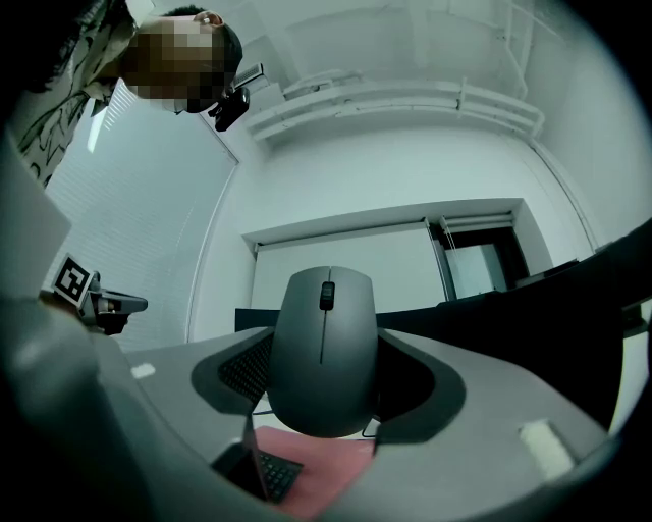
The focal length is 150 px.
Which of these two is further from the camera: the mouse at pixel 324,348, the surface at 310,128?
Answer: the surface at 310,128
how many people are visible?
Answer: Just one
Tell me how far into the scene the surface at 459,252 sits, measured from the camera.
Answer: 41.7 inches
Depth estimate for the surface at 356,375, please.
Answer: 3.1 inches
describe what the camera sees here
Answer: A fisheye view of a grey computer mouse close to the camera between the gripper's jaws, with a pink surface and part of a keyboard below it, and a white room with a window and a person with a blurred face behind.
